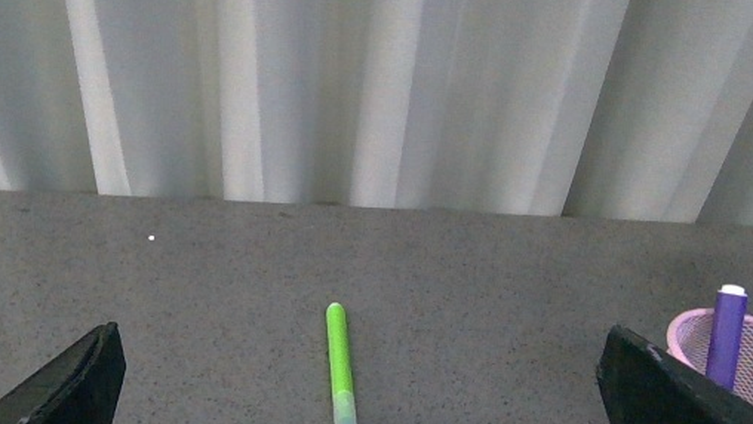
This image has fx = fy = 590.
**Estimate the straight-line distance from the gripper tips to the purple pen. Answer in centimetres. Answer in a sentence.**
The purple pen lies roughly 37.3 centimeters from the fingertips.

